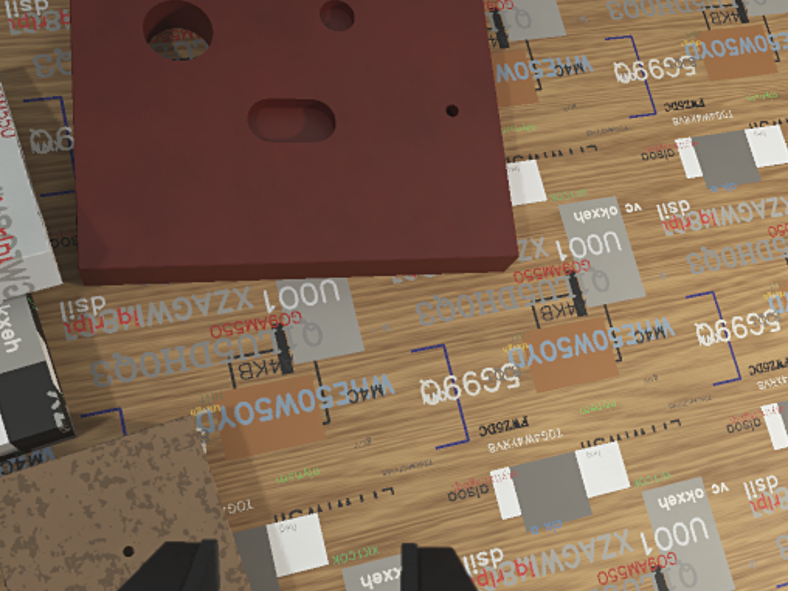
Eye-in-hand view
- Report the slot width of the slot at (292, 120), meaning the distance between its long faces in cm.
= 2.3
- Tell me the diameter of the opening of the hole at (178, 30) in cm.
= 3.3
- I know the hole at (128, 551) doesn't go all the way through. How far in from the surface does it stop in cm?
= 0.6
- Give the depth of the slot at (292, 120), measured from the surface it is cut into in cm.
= 0.9
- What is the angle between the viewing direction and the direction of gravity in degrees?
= 21
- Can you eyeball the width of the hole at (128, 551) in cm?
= 0.4
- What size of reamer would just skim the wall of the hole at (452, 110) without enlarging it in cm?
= 0.7
